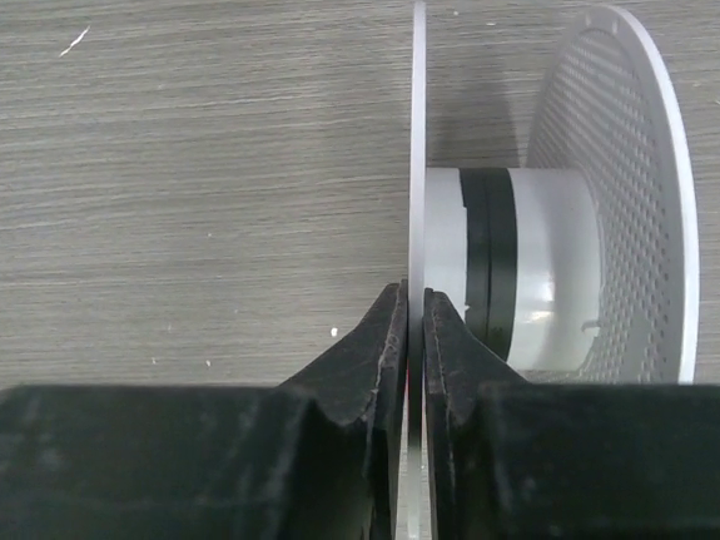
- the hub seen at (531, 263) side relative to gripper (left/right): Right
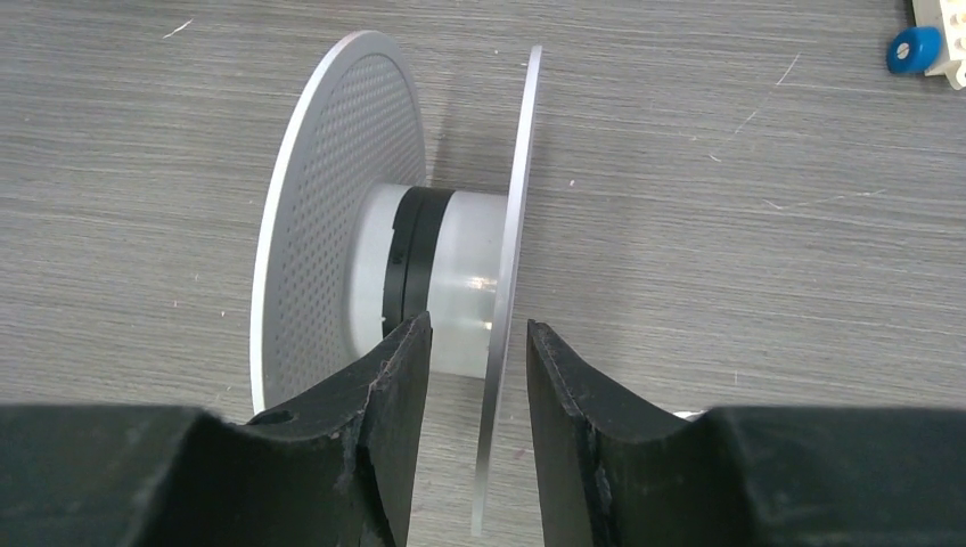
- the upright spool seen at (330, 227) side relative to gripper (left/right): Left
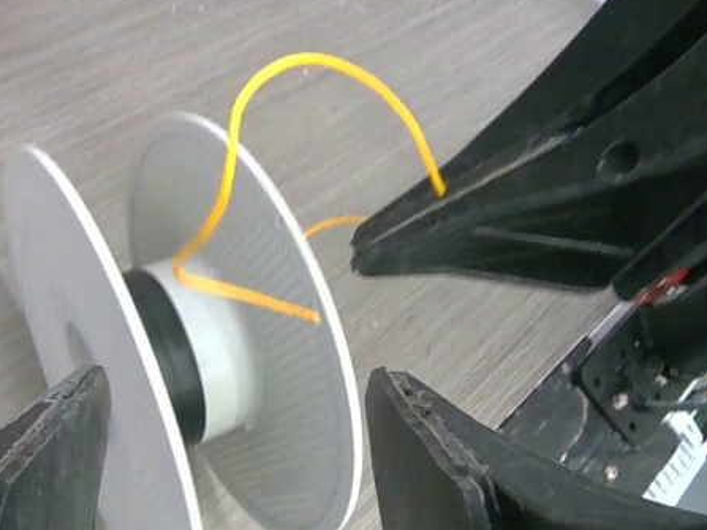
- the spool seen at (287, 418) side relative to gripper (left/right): Right
